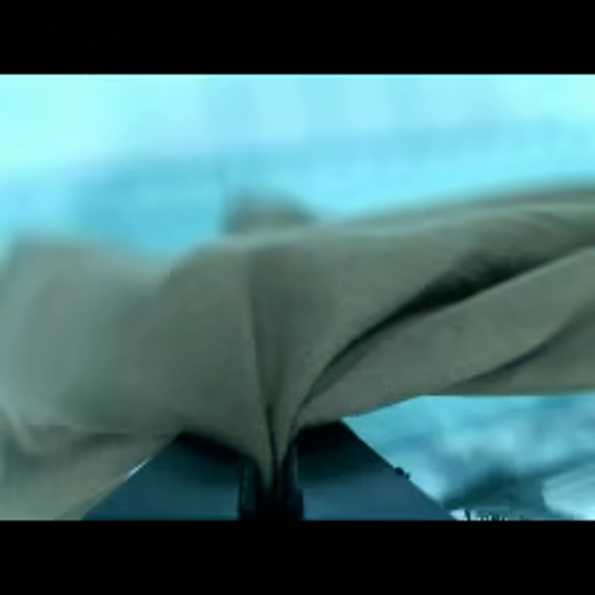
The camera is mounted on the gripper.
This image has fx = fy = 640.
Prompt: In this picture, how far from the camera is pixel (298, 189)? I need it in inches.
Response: Along the camera's viewing axis, pixel (298, 189) is 19.5 inches out.

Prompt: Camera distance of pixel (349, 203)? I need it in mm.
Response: Pixel (349, 203) appears at a camera distance of 508 millimeters.

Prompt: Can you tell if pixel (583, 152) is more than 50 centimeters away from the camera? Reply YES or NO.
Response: YES

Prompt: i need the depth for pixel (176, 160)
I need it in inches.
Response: Pixel (176, 160) has a depth from the camera of 18.4 inches.

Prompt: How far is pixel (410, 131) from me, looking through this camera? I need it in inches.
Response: The depth of pixel (410, 131) is 21.1 inches.

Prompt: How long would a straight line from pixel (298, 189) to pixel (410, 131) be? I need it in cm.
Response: The direct distance between pixel (298, 189) and pixel (410, 131) works out to 11.7 centimeters.

